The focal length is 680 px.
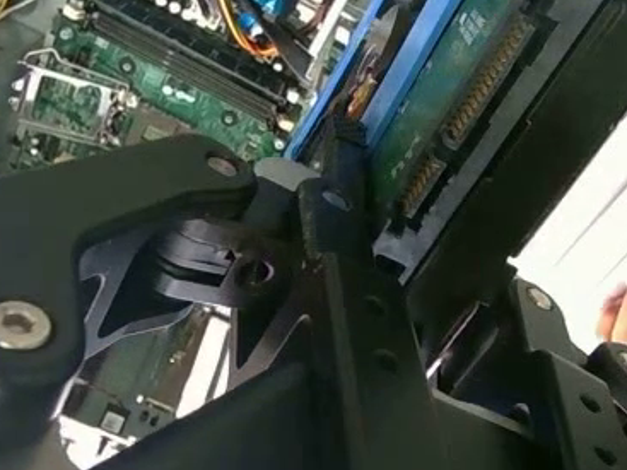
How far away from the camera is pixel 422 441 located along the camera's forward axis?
7.1 centimetres

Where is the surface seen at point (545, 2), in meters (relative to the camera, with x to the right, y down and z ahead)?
(0.036, -0.036, 0.102)

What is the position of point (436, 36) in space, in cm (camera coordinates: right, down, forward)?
(2.5, -4.1, 13.7)

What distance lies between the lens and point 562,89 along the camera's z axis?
105 millimetres

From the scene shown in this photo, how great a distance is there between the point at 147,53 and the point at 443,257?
36.8 cm

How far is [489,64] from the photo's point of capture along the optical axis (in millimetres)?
110

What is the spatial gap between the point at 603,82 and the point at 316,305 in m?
0.057

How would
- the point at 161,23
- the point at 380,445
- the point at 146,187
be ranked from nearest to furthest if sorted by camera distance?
the point at 380,445
the point at 146,187
the point at 161,23

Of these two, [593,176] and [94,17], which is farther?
[593,176]

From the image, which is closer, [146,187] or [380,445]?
[380,445]

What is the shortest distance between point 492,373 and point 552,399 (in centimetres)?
2.7

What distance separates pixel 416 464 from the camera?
0.224ft

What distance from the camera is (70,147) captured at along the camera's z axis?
19.58 inches

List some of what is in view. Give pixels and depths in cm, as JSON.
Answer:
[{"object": "disk", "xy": [468, 72], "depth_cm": 11.5}]

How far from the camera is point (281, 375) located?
83mm

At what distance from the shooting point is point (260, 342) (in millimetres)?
106

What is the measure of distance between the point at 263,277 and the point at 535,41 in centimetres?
5.7

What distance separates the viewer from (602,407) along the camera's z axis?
91 mm
